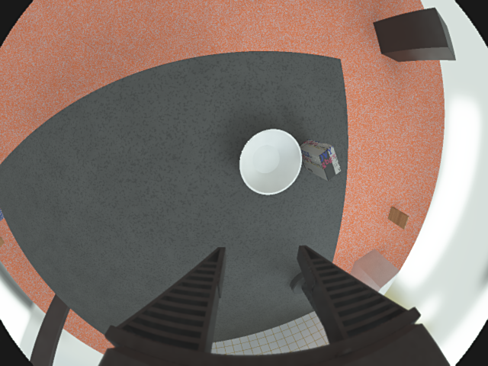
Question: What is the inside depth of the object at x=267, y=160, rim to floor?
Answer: 25 millimetres

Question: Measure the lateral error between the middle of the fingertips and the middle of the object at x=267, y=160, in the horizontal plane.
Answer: 65 millimetres

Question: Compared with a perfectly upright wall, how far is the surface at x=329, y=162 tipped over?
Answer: 90°

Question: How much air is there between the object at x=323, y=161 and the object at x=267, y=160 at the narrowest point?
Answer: 7 millimetres

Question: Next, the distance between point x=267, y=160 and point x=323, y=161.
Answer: 83 millimetres

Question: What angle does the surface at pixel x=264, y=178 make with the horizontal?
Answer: 37°

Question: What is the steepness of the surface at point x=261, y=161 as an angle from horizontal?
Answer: 0°

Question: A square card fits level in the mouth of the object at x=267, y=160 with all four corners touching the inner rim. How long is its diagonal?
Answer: 87 millimetres

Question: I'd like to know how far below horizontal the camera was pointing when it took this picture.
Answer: 66°

